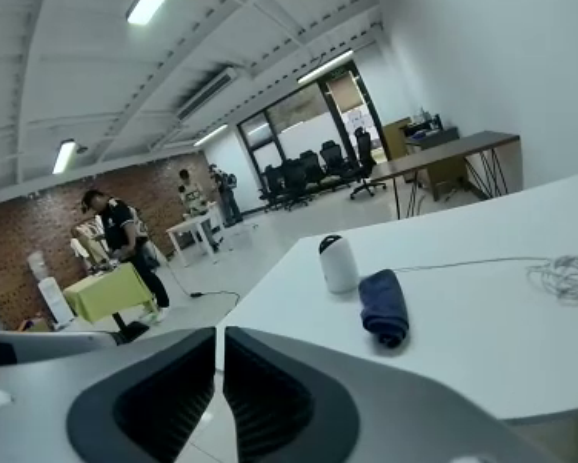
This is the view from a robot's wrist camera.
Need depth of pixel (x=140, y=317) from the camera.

Approximately 222.8 centimeters

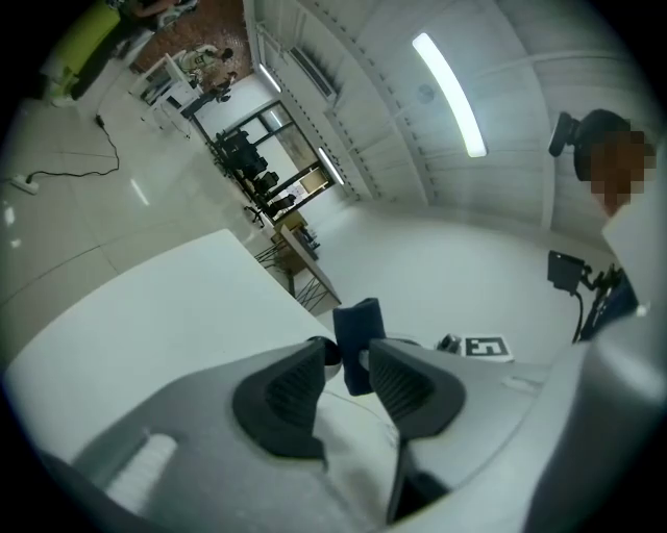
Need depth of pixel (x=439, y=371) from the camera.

Approximately 7.3 centimeters

